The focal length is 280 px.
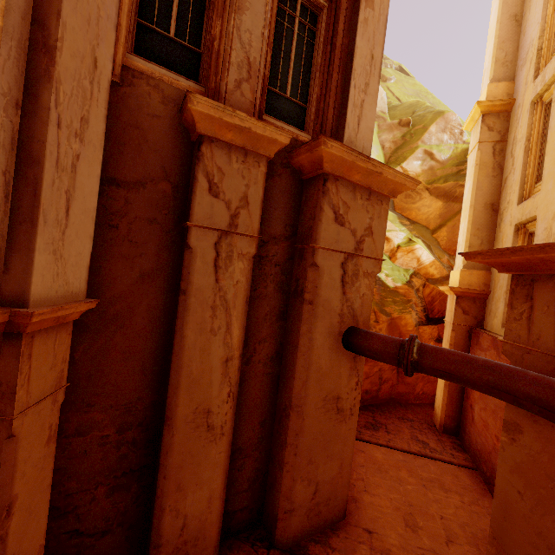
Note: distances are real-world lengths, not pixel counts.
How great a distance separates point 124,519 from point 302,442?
310cm

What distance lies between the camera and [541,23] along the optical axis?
28.3 feet

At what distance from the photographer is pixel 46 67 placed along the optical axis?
7.30ft

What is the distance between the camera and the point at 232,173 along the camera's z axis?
4496 mm

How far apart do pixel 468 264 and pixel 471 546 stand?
26.9 ft

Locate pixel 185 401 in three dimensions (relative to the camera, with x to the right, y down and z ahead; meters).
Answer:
(-1.46, 1.95, 4.38)

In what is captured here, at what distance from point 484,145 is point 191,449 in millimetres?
13185

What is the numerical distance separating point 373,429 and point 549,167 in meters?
9.55

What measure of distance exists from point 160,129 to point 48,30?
2.04m

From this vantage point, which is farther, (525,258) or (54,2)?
(525,258)

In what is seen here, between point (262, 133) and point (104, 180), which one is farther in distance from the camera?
point (262, 133)

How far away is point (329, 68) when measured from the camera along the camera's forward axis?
5680 millimetres

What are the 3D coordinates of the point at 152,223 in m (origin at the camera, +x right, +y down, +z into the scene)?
(-1.93, -0.84, 4.28)

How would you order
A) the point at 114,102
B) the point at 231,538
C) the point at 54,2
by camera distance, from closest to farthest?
the point at 54,2
the point at 114,102
the point at 231,538

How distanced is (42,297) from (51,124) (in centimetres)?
145

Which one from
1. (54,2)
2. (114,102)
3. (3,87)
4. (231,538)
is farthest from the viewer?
(231,538)

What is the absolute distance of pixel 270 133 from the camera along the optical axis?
177 inches

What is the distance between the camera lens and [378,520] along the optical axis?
6176 millimetres

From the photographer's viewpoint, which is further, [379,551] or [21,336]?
[379,551]

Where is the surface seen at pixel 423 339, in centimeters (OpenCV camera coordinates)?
(687, 292, 1305)

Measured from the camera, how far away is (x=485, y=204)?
10.2m

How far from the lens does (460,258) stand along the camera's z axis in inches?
426

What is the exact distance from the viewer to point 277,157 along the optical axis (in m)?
5.30
